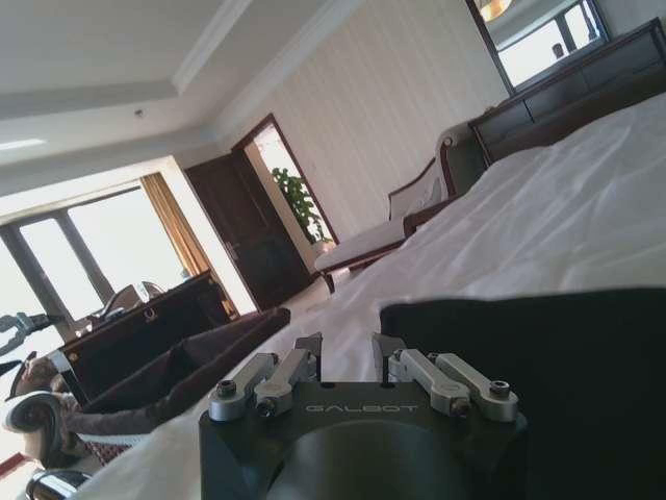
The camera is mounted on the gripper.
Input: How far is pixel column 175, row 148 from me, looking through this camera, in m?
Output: 4.75 meters
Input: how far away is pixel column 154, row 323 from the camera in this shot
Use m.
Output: 2.96 meters
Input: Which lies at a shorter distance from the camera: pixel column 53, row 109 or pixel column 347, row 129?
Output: pixel column 53, row 109
